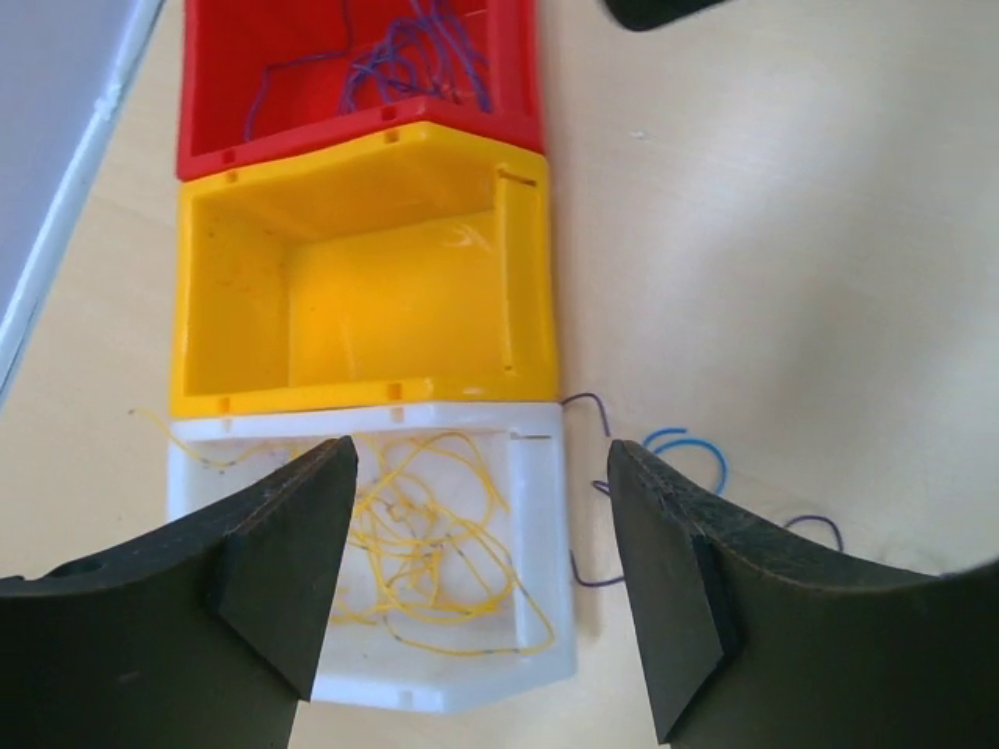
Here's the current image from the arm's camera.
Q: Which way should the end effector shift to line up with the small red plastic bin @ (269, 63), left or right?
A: left
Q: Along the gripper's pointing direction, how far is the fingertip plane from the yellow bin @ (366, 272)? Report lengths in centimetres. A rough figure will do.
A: It's 19 cm.
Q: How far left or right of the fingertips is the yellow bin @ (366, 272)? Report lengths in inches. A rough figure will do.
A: About 3 in left, I think.
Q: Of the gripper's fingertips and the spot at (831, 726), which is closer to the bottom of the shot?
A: The spot at (831, 726) is closer to the bottom edge than the gripper's fingertips.
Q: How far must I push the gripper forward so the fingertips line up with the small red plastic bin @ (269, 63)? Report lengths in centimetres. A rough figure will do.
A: The small red plastic bin @ (269, 63): 30 cm.
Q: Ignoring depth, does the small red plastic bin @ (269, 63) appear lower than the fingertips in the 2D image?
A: No.
